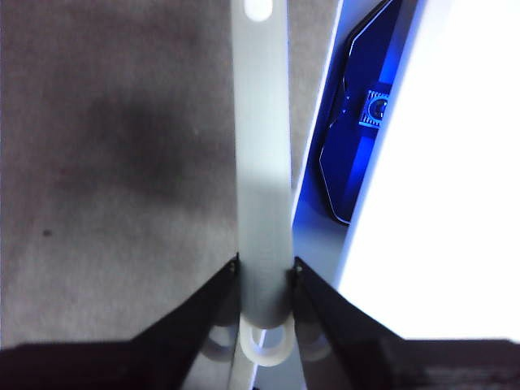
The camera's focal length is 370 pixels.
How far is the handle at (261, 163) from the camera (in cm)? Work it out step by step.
Real size ~ 1.7 cm
Edge pixels: (236, 164), (290, 163)
Size in pixels = sqrt((290 - 236)**2 + (164 - 163)**2) = 54 px
Depth = focal length * real size / size in pixels = 370 * 1.7 / 54 = 11.6 cm
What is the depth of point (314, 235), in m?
1.07
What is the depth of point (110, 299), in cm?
25.2
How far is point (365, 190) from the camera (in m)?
0.23
